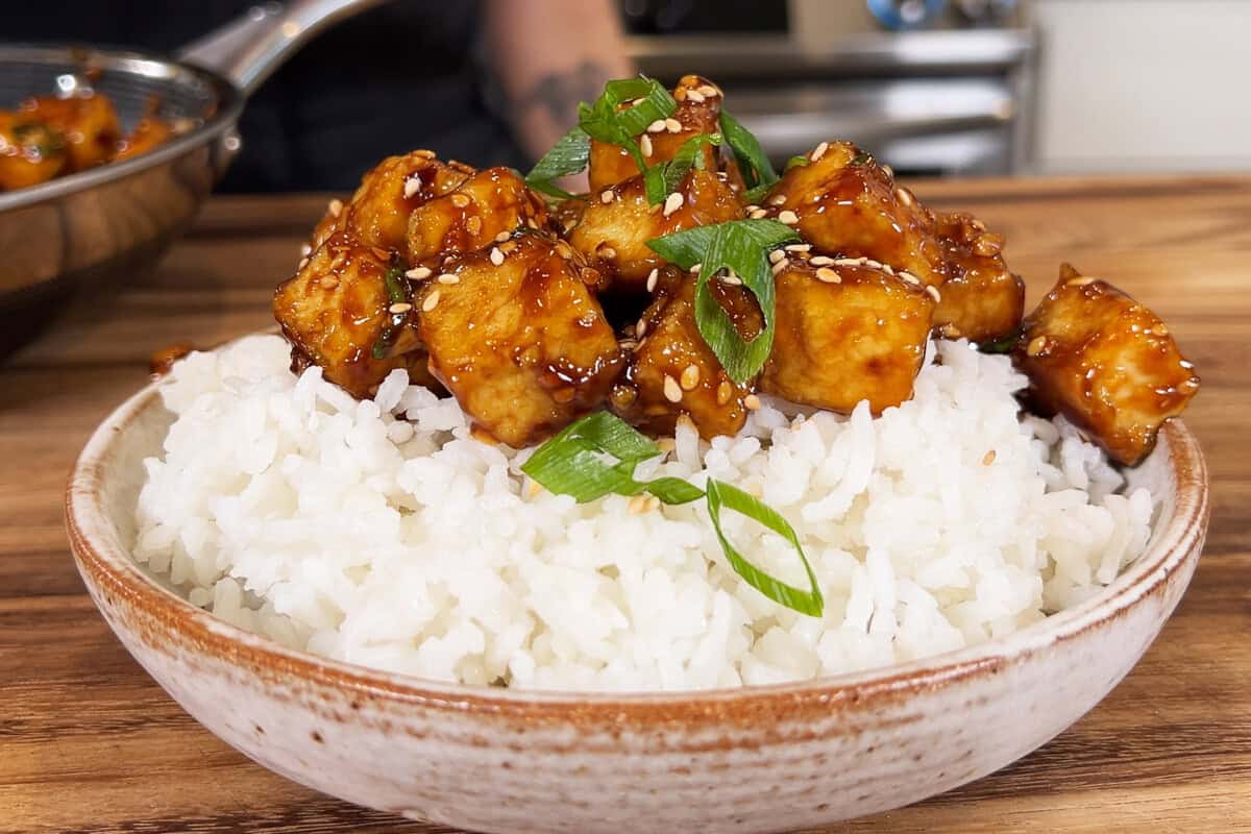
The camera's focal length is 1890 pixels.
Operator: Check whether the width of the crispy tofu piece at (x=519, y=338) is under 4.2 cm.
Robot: Yes
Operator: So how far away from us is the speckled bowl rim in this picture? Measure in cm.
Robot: 26.8
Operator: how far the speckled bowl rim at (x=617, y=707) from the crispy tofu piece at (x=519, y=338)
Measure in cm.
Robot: 7.4
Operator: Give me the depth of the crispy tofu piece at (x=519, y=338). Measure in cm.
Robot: 31.5
